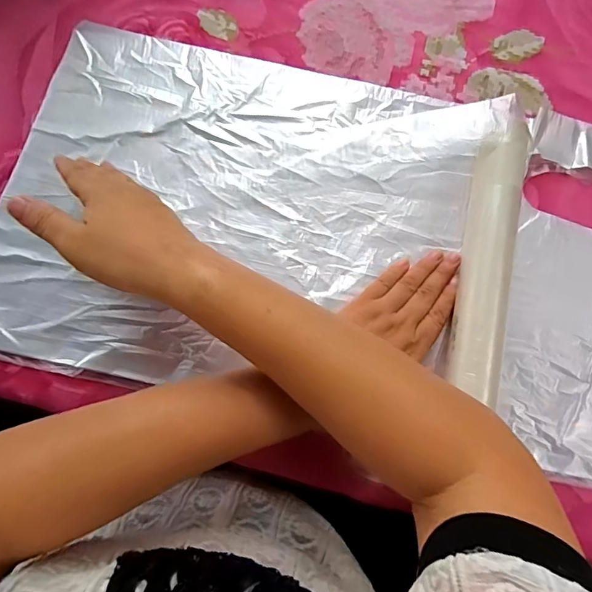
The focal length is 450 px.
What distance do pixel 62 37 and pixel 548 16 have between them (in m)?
0.454

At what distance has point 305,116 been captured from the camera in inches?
15.24

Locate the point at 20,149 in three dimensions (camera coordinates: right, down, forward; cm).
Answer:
(-23.0, -12.5, 39.2)

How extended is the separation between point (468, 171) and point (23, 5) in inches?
16.79

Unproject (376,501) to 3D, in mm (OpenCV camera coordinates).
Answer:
(61, 151, 342)

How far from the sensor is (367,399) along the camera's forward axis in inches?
9.20

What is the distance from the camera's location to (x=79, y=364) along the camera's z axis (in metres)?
0.361

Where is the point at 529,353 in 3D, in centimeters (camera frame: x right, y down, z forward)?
(18.8, 4.6, 34.6)

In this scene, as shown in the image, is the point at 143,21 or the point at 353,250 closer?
the point at 353,250

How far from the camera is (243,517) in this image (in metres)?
0.345

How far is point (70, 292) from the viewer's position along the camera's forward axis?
0.374 metres

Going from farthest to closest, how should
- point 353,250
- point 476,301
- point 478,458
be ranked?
point 353,250
point 476,301
point 478,458

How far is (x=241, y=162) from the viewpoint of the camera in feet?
1.256

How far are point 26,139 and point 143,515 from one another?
315 millimetres

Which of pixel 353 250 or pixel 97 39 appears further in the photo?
pixel 97 39

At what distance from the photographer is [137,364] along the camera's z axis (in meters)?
0.364

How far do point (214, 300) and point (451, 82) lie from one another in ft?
0.988

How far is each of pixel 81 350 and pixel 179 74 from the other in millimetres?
249

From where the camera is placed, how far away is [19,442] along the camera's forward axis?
25.1cm

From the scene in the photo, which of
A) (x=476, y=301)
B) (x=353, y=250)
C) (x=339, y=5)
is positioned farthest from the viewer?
(x=339, y=5)

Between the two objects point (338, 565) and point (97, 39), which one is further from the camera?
point (97, 39)

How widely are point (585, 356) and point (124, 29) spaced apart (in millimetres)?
489

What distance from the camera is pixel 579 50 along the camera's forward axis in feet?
1.259
